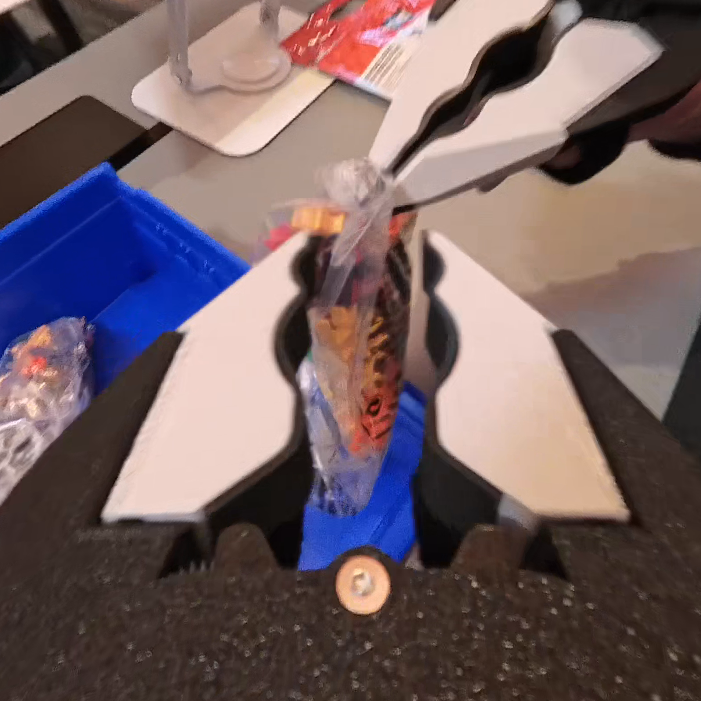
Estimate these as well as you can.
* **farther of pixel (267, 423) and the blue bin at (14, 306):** the blue bin at (14, 306)
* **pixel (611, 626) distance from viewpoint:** 0.051 m
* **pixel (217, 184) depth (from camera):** 0.423 m
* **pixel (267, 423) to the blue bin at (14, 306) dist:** 0.317 m
